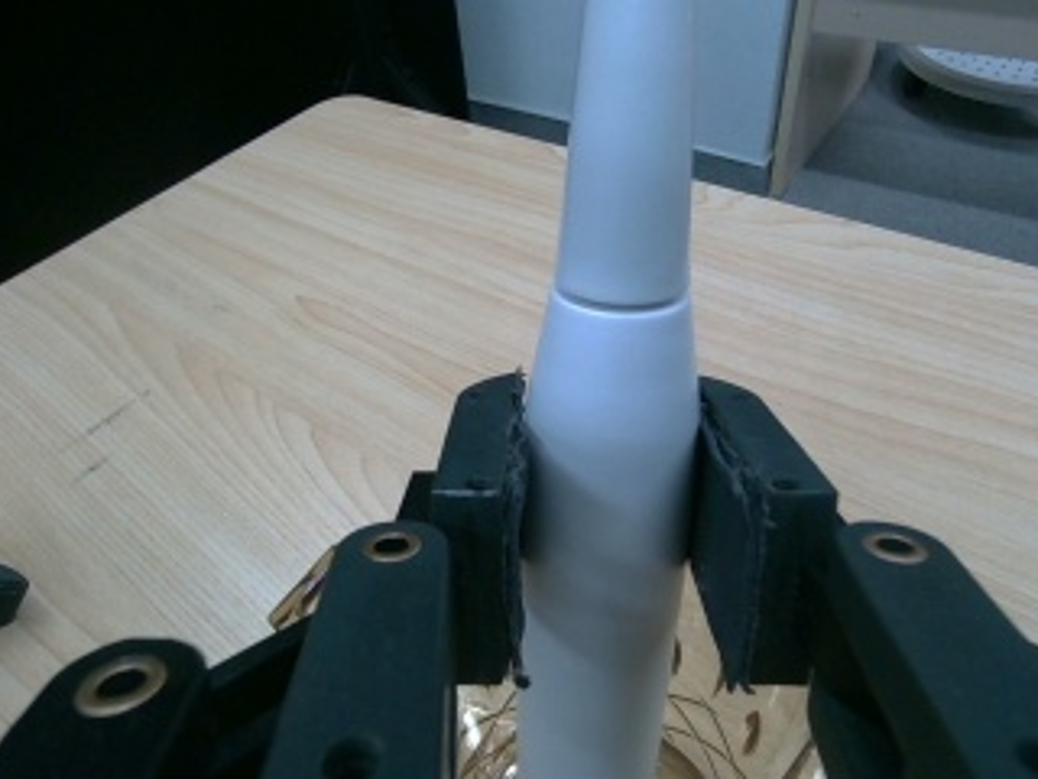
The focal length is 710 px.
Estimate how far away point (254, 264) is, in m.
0.37
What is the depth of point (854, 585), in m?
0.06
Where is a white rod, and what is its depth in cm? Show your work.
Location: (614, 378)
Opposite edges: (530, 387), (696, 391)
Apparent size = √((696 − 530)² + (391 − 387)²) = 166 px
Real size ≈ 2.0 cm
Depth = focal length × real size / apparent size = 710 × 2.0 / 166 = 8.6 cm
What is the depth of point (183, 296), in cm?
35.5
